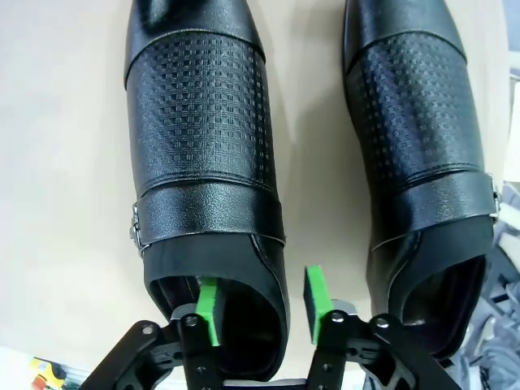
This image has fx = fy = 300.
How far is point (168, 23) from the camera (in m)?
0.128
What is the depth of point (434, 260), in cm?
11.4
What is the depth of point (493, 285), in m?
1.256
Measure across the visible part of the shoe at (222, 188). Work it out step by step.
Actual span ≈ 6.8 cm
Edges: (137, 193), (275, 185)
Span in pixels = √((275 − 137)² + (193 − 185)²) = 138 px
